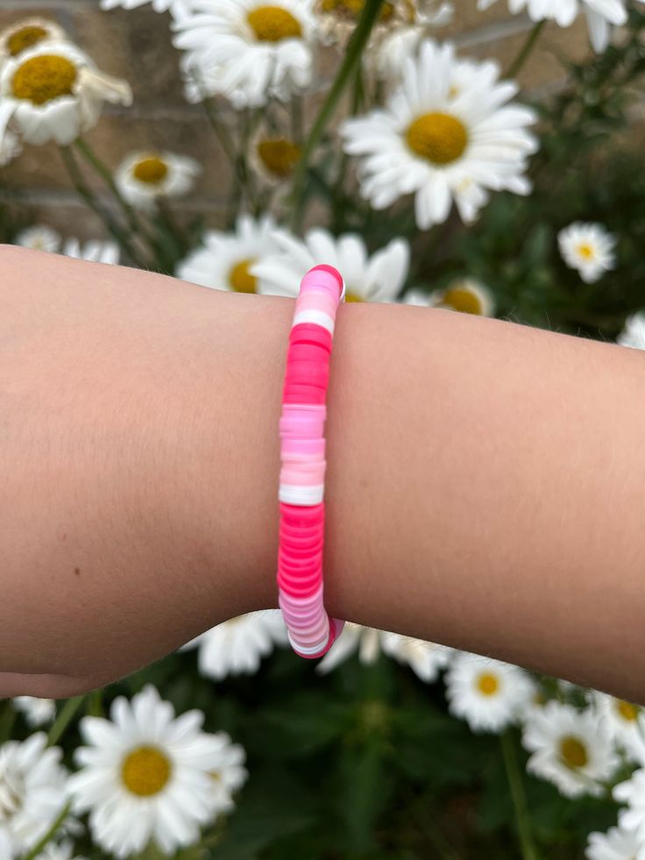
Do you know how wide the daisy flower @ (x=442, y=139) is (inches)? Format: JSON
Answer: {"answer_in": 2.6}
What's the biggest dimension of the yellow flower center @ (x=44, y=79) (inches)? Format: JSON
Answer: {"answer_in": 0.9}
